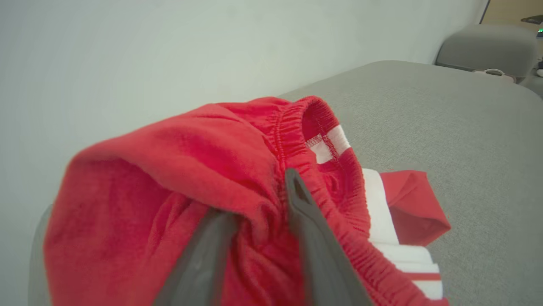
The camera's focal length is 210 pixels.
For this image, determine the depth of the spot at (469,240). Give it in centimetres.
About 16.5 centimetres
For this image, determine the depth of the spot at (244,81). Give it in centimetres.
About 43.2 centimetres
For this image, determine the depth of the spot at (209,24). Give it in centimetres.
About 34.5 centimetres
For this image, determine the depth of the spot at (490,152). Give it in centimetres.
About 24.2 centimetres
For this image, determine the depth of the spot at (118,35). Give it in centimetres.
About 28.6 centimetres
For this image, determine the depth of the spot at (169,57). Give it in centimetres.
About 33.8 centimetres
